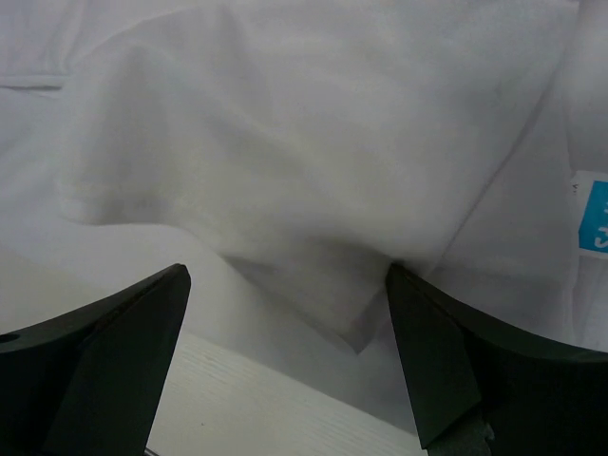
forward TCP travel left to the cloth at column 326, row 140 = 4 centimetres
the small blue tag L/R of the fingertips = right
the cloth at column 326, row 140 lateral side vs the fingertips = right
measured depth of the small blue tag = 12 centimetres
